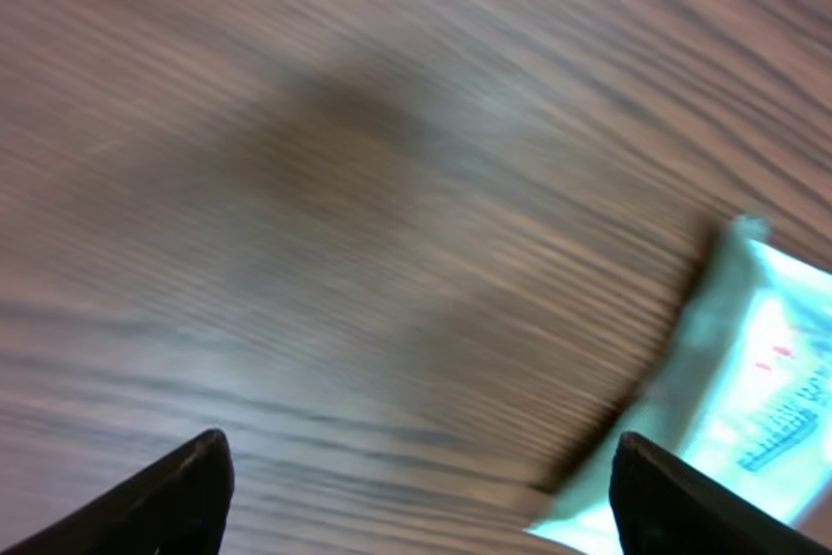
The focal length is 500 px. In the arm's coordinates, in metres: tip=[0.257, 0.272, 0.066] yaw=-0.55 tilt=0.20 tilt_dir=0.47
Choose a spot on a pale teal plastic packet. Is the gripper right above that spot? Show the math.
Pale teal plastic packet: pixel (795, 338)
Spot straight below the gripper: (395, 323)
Gap right in the picture ≈ 0.143 m
Gap up in the picture ≈ -0.008 m
Picture right, in the arm's axes = (cos(yaw), sin(yaw)) = (cos(-0.55), sin(-0.55)) = (0.853, -0.523)
Picture up, in the arm's axes = (-sin(yaw), cos(yaw)) = (0.523, 0.853)
Move = gap right × picture right + gap up × picture up = 0.143 × (0.853, -0.523) + (-0.008) × (0.523, 0.853) = (0.118, -0.082) m
Goal = tip + move = (0.257, 0.272) + (0.118, -0.082) = (0.375, 0.190) m
Length of the move = √(0.118² + (-0.082)²) = 0.144 m
Lined up (within 0.02 m)? 0.144 ≥ 0.02, so no
